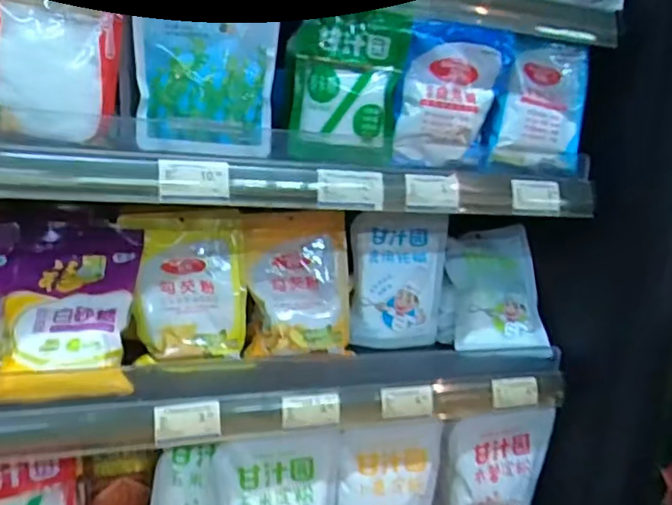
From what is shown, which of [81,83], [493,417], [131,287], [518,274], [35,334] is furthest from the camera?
[518,274]

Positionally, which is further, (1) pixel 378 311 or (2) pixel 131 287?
(1) pixel 378 311

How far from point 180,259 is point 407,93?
340 millimetres

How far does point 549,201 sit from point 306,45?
34.8cm

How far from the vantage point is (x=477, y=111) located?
2.190ft

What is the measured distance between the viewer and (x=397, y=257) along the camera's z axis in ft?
2.721

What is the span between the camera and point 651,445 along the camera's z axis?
73.3cm

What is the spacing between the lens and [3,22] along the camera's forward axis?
51.7 centimetres

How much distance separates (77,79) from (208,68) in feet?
0.397

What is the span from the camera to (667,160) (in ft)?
2.283

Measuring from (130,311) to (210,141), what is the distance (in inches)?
9.19

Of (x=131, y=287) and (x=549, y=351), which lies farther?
(x=549, y=351)

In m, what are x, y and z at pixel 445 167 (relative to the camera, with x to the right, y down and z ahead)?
(0.125, -0.096, 0.669)

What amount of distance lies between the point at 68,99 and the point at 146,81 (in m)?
0.076

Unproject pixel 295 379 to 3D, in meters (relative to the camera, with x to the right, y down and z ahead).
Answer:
(-0.051, 0.159, 0.736)

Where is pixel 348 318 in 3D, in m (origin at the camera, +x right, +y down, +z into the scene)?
(0.017, 0.087, 0.780)

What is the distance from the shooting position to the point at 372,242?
818 millimetres

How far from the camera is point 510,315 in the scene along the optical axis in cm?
85.8

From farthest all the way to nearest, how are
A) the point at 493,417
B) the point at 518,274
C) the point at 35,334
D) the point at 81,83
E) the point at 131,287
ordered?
the point at 518,274, the point at 493,417, the point at 131,287, the point at 35,334, the point at 81,83

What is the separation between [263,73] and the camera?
0.603m

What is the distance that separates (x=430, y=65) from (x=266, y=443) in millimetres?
473

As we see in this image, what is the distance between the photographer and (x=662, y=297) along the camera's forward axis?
28.52 inches

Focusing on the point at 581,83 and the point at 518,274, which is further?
the point at 518,274
